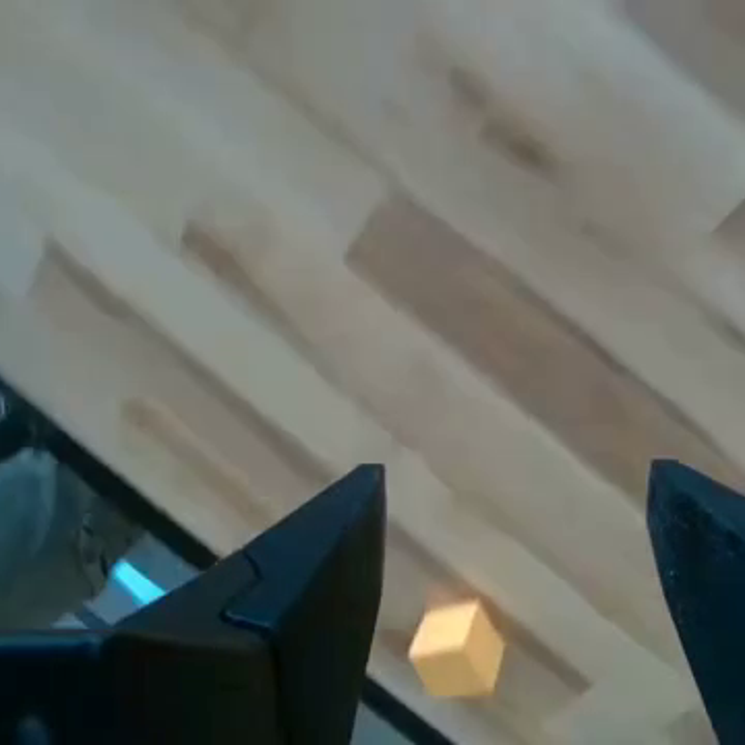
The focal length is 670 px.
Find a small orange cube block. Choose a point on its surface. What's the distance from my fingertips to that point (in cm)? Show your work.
Where the fingertips would meet: pixel (523, 488), depth ≈ 10.9 cm
Small orange cube block: pixel (458, 644), depth ≈ 30.6 cm
Ahead = object depth - fingertip depth = 30.6 - 10.9 = 19.7 cm
Right of the fingertips ≈ -1.1 cm
Down from the fingertips ≈ 10.5 cm
Distance = √(ahead² + right² + down²) = √(19.7² + (-1.1)² + 10.5²) = 22.4 cm
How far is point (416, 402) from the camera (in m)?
0.295
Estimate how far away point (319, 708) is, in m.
0.072
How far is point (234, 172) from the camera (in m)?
0.276
